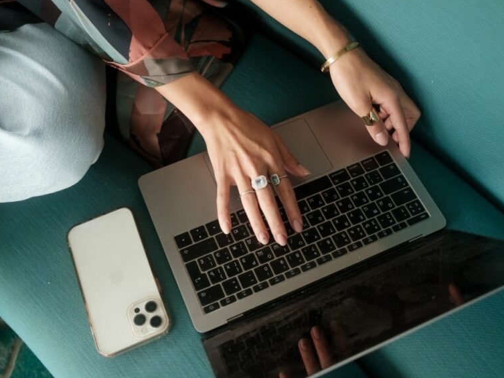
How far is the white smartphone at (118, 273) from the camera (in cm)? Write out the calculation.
Edges: (94, 217), (137, 346)
Physical span across the view ≈ 20.4 cm
Span in the image = √((137 - 94)² + (346 - 217)²) = 136 px
Focal length ≈ 490 px
Distance = focal length · physical span / span in the image = 490 · 20.4 / 136 = 73.5 cm
